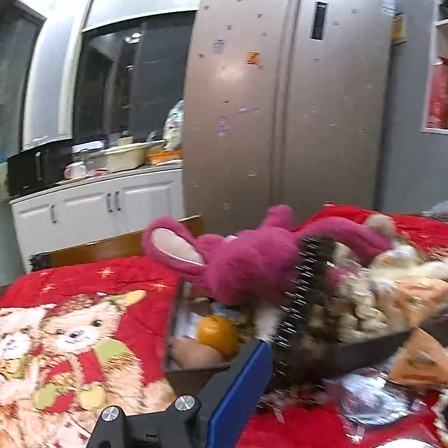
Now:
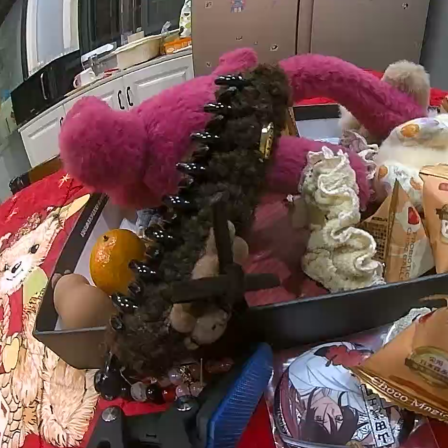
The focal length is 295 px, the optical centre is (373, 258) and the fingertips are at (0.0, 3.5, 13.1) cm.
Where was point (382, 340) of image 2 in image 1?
[388, 365]
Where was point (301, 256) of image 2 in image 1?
[334, 329]
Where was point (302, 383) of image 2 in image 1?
[351, 387]
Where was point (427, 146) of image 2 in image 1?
[395, 266]
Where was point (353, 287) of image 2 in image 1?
[375, 336]
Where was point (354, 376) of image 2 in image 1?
[378, 380]
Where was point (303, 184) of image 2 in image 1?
[339, 291]
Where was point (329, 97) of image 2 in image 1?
[339, 241]
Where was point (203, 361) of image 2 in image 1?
[293, 386]
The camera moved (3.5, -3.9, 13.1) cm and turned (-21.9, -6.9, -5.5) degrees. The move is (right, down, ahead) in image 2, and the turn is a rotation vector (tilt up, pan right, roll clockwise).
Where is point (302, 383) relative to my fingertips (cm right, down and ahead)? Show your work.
Same point in image 1: (351, 387)
Lens distortion: large, but it mostly cancels out here
Without the rotation = (351, 387) rotated by (21.9, 6.9, 5.5) degrees = (381, 266)
Disparity in y = 266 − 383 = -117 px
Pixels from centre = 266 − 258 = 8 px
Depth = (focal length × move down − pixels from centre × move ahead) ÷ disparity = (295 × (-3.9) − 8 × 13.1) ÷ (-117) = (-1150.5 − 104.8) ÷ (-117) = -1255.3 ÷ (-117) = 10.7 cm
Right of the camera ≈ -2.9 cm
Down from the camera ≈ 5.0 cm
Offset = (right, down, depth) − fingertips = (-2.9, 5.0, 10.7) − (0.0, 3.5, 13.1) = (-2.9, 1.5, -2.4) cm
Between the fingers? maybe
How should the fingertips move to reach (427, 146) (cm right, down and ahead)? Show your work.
Same point in image 1: (395, 266)
Lens distortion: too large to triangulate
Depth ≈ 16.7 cm
Right of the camera ≈ 3.2 cm
Down from the camera ≈ -6.8 cm
Offset = (right, down, depth) − fingertips = (3.2, -6.8, 16.7) − (0.0, 3.5, 13.1) = (3.2, -10.3, 3.6) cm
Between the fingers? no
